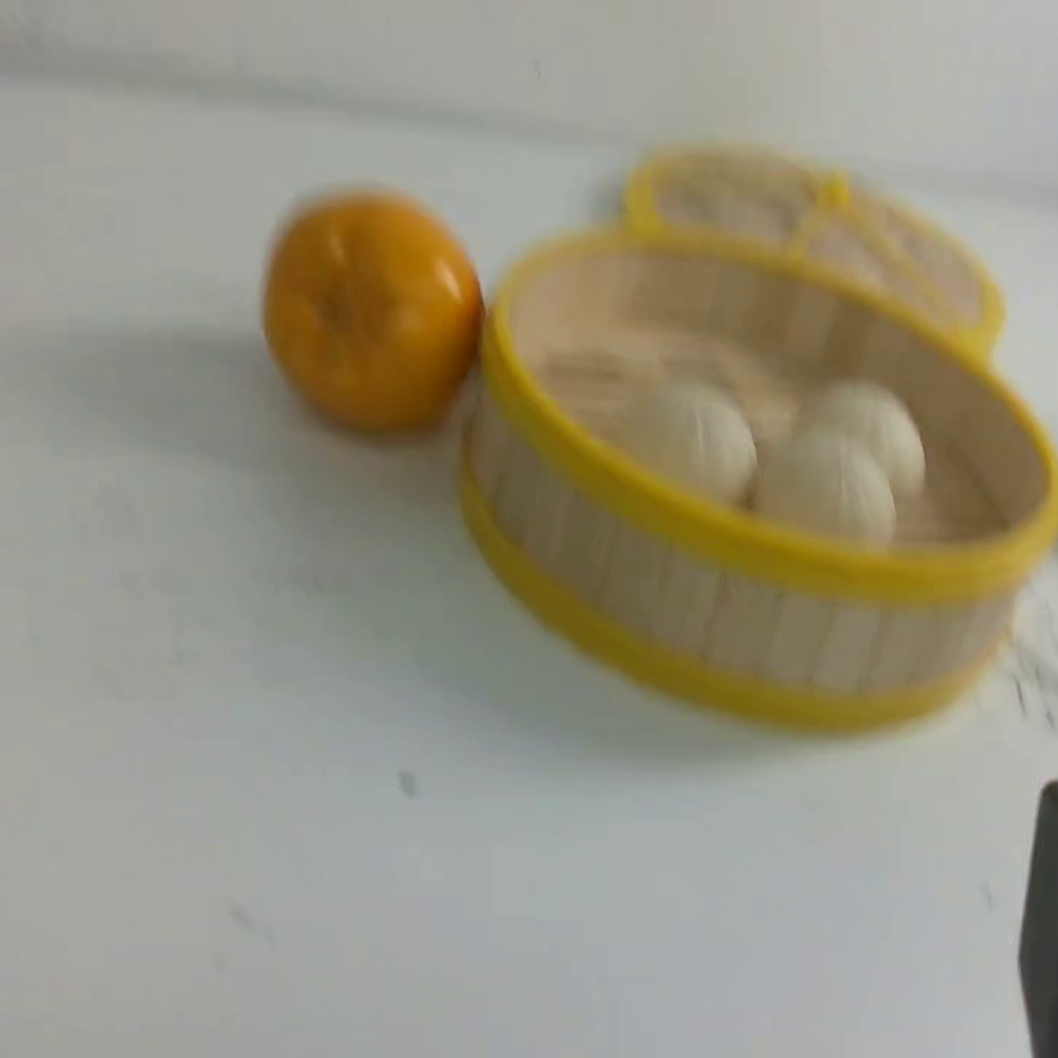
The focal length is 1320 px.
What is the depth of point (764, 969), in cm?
36.6
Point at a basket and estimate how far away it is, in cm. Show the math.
Position in the image: (808, 634)
Edge pixels: (482, 374), (1015, 593)
Size in pixels = √((1015 - 482)² + (593 - 374)²) = 576 px
Physical size ≈ 19.8 cm
Depth = focal length × physical size / size in pixels = 1320 × 19.8 / 576 = 45.4 cm
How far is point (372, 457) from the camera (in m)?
0.504
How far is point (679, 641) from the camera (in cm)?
43.5
